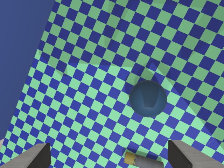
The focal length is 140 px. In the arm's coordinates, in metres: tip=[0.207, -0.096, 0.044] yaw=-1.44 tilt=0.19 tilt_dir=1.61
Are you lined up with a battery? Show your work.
Battery: pixel (141, 161)
Where the gripper would land: (122, 110)
Error right in the picture ≈ 0.026 m
Error up in the picture ≈ -0.063 m
Picture right, in the arm's axes = (cos(yaw), sin(yaw)) = (cos(-1.44), sin(-1.44)) = (0.130, -0.991)
Picture up, in the arm's axes = (-sin(yaw), cos(yaw)) = (0.991, 0.130)
Move = error right × picture right + error up × picture up = 0.026 × (0.130, -0.991) + (-0.063) × (0.991, 0.130) = (-0.059, -0.034) m
New position = tip + move = (0.207, -0.096) + (-0.059, -0.034) = (0.148, -0.130) m
Length of the move = √((-0.059)² + (-0.034)²) = 0.068 m
Lined up (within 0.02 m)? 0.068 ≥ 0.02, so no
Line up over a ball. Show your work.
Ball: pixel (148, 98)
Where the gripper would land: (122, 110)
Error right in the picture ≈ 0.031 m
Error up in the picture ≈ 0.026 m
Picture right, in the arm's axes = (cos(yaw), sin(yaw)) = (cos(-1.44), sin(-1.44)) = (0.130, -0.991)
Picture up, in the arm's axes = (-sin(yaw), cos(yaw)) = (0.991, 0.130)
Move = error right × picture right + error up × picture up = 0.031 × (0.130, -0.991) + 0.026 × (0.991, 0.130) = (0.030, -0.027) m
New position = tip + move = (0.207, -0.096) + (0.030, -0.027) = (0.237, -0.123) m
Length of the move = √(0.030² + (-0.027)²) = 0.040 m
Lined up to begin with (within 0.02 m)? 0.040 ≥ 0.02, so no
